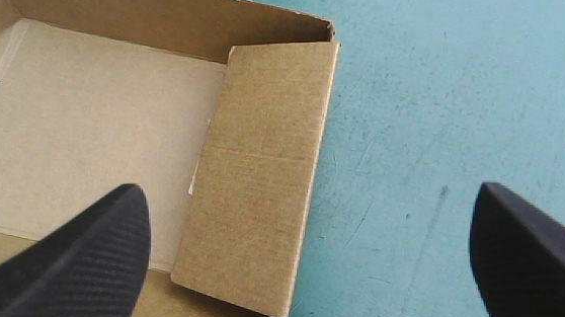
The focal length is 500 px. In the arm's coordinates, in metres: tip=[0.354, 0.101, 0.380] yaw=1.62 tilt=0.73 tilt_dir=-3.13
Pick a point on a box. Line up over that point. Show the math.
Box: pixel (188, 94)
Going straight down, the gripper lands at: (291, 250)
Offset right in the picture ≈ -0.089 m
Offset up in the picture ≈ 0.131 m
Picture right, in the arm's axes = (cos(yaw), sin(yaw)) = (cos(1.62), sin(1.62)) = (-0.049, 0.999)
Picture up, in the arm's axes = (-sin(yaw), cos(yaw)) = (-0.999, -0.049)
Move = offset right × picture right + offset up × picture up = -0.089 × (-0.049, 0.999) + 0.131 × (-0.999, -0.049) = (-0.127, -0.095) m
Target = tip + move = (0.354, 0.101) + (-0.127, -0.095) = (0.227, 0.006) m
Distance to move = √((-0.127)² + (-0.095)²) = 0.159 m
Lined up already (within 0.02 m)? 0.159 ≥ 0.02, so no
